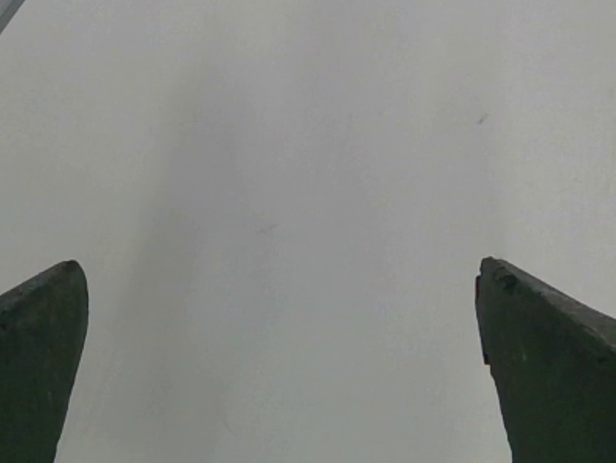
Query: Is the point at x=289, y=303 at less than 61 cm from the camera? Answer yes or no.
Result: yes
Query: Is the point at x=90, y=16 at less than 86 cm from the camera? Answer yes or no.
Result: yes
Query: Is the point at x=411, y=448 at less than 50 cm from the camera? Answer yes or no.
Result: yes
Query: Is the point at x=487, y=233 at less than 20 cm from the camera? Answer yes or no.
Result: no
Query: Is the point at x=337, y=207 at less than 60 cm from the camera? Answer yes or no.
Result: yes
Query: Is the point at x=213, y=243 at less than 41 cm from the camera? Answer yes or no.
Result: yes
